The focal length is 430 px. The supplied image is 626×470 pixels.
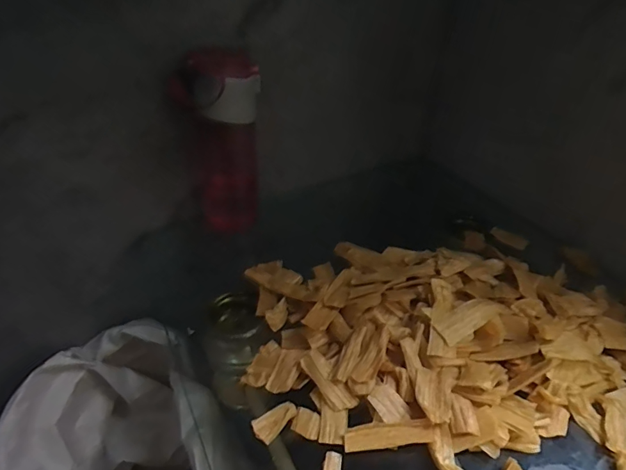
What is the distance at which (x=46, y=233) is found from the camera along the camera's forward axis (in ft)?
1.66

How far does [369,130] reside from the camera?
2.237 feet

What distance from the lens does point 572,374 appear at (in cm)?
38.7

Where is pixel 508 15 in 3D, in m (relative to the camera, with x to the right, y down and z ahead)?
(0.246, -0.277, 0.548)

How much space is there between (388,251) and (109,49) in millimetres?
388

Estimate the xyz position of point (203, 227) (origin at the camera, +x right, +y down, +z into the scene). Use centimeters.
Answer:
(-15.3, -1.0, 60.8)

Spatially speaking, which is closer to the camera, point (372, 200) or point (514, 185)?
point (514, 185)

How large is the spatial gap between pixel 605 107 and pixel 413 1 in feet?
0.96

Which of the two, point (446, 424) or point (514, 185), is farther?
point (514, 185)

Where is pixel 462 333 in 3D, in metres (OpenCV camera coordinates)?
(0.138, 0.091, 0.400)

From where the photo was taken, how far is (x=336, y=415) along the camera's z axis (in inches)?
14.81

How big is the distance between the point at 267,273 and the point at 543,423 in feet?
1.00

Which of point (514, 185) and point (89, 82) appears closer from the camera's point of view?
point (89, 82)

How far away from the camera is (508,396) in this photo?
1.232 feet

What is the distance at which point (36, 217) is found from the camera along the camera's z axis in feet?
1.58

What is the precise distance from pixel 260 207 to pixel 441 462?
0.39 meters

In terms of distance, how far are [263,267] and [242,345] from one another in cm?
9.6

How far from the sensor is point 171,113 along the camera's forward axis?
52.3cm

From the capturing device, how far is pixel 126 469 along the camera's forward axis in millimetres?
612

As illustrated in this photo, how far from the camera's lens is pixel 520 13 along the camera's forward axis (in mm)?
536

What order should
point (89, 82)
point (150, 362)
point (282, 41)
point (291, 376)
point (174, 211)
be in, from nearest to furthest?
point (291, 376) → point (89, 82) → point (282, 41) → point (174, 211) → point (150, 362)

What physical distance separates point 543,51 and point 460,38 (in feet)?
0.50

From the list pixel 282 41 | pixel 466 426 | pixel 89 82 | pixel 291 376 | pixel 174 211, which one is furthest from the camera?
pixel 174 211
